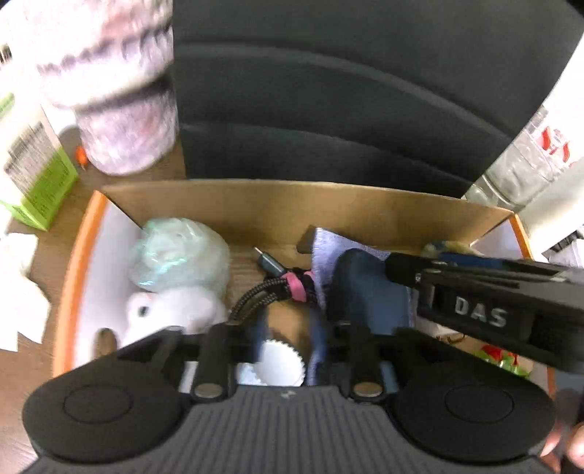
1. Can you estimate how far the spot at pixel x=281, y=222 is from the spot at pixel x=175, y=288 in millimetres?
Around 82 millimeters
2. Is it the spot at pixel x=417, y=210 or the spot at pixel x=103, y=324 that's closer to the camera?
The spot at pixel x=103, y=324
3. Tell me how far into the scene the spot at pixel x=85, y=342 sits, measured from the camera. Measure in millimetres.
Around 109 millimeters
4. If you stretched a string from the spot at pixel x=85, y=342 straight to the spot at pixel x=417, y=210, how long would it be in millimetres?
Around 227 millimeters
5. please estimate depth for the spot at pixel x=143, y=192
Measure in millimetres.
Around 144 millimeters
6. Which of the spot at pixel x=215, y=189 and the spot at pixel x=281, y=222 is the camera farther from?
The spot at pixel x=281, y=222
